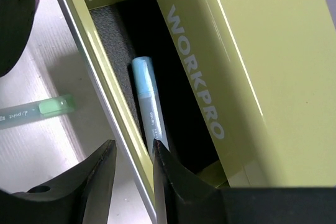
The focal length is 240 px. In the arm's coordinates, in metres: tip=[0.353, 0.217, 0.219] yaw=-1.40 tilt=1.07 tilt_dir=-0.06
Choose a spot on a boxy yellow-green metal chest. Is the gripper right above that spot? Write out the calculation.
Boxy yellow-green metal chest: pixel (268, 59)
Where the gripper would land: (81, 149)
Gap right in the picture: about 0.115 m
Gap up in the picture: about 0.073 m
Picture right, in the arm's axes = (cos(yaw), sin(yaw)) = (cos(-1.40), sin(-1.40)) = (0.170, -0.985)
Picture up, in the arm's axes = (-sin(yaw), cos(yaw)) = (0.985, 0.170)
Move = gap right * picture right + gap up * picture up = 0.115 * (0.170, -0.985) + 0.073 * (0.985, 0.170) = (0.091, -0.101) m
Target = tip + move = (0.353, 0.217) + (0.091, -0.101) = (0.444, 0.116) m
Distance to move = sqrt(0.091^2 + (-0.101)^2) = 0.136 m
Lined up (within 0.02 m)? 0.136 >= 0.02, so no
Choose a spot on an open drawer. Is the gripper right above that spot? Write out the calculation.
Open drawer: pixel (97, 53)
Where the gripper would land: (81, 149)
Gap right in the picture: about -0.011 m (measured in the arm's xy plane; from this camera angle, the point appears right of the landing spot)
Gap up in the picture: about 0.081 m
Picture right, in the arm's axes = (cos(yaw), sin(yaw)) = (cos(-1.40), sin(-1.40)) = (0.170, -0.985)
Picture up, in the arm's axes = (-sin(yaw), cos(yaw)) = (0.985, 0.170)
Move = gap right * picture right + gap up * picture up = -0.011 * (0.170, -0.985) + 0.081 * (0.985, 0.170) = (0.078, 0.025) m
Target = tip + move = (0.353, 0.217) + (0.078, 0.025) = (0.431, 0.242) m
Distance to move = sqrt(0.078^2 + 0.025^2) = 0.082 m
Lined up (within 0.02 m)? 0.082 >= 0.02, so no
